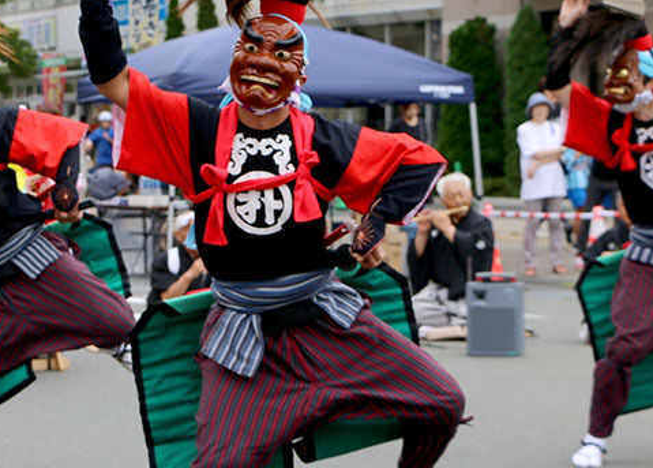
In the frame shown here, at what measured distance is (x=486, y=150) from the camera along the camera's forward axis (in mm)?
27814

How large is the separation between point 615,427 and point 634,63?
2.09 meters

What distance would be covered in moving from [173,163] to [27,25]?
49290mm

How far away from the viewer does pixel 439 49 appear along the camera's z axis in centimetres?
3071

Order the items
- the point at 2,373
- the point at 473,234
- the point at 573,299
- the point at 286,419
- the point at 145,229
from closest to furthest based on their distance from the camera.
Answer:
the point at 286,419 < the point at 2,373 < the point at 473,234 < the point at 573,299 < the point at 145,229

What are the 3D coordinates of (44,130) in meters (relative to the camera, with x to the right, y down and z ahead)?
(-1.13, -0.42, 6.21)

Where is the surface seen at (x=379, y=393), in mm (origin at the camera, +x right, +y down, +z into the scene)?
(155, 466, 4520)

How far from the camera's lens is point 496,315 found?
415 inches

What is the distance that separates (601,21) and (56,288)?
2.61 m

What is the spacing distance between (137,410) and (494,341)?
3.06 metres

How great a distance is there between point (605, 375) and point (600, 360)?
17 centimetres

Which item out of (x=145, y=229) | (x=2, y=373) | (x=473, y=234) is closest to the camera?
(x=2, y=373)

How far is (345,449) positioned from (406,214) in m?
0.81

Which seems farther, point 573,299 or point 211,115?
point 573,299

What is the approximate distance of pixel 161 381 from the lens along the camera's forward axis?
4.68 m

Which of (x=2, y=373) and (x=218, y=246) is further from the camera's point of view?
(x=2, y=373)

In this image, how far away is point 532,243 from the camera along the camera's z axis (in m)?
15.5

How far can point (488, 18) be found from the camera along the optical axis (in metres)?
28.4

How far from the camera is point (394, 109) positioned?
32.6 meters

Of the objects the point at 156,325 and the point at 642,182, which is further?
the point at 642,182

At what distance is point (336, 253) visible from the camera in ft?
15.0

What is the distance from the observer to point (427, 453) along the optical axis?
4750 millimetres

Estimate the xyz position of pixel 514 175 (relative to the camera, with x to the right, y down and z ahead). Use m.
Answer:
(3.18, -0.99, 26.30)
